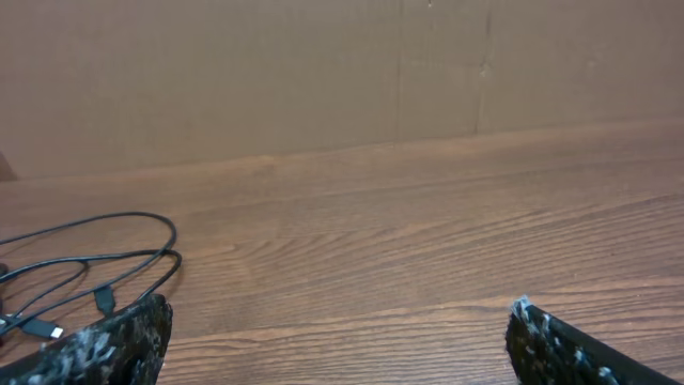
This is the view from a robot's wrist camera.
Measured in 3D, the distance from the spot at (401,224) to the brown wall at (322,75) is 11.5 inches.
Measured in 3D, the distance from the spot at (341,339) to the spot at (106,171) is 21.6 inches.
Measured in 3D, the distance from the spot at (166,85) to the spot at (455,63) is 18.5 inches.
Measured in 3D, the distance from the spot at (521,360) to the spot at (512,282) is 10.3 inches.
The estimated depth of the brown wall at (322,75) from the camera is 22.2 inches.
